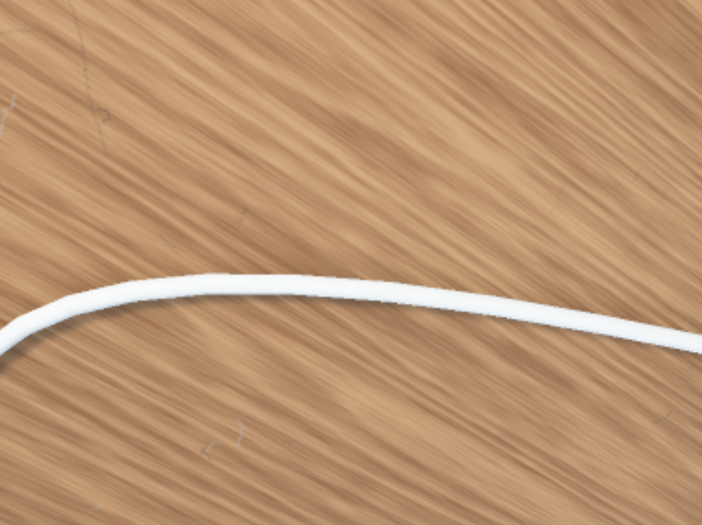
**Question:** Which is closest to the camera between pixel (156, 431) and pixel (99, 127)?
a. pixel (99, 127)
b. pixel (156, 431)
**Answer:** a.

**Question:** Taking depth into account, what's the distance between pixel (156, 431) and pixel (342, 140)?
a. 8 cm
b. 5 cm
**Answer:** a.

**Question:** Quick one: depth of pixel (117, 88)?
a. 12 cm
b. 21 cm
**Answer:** b.

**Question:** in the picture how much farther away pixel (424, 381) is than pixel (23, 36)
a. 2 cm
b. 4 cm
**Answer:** b.

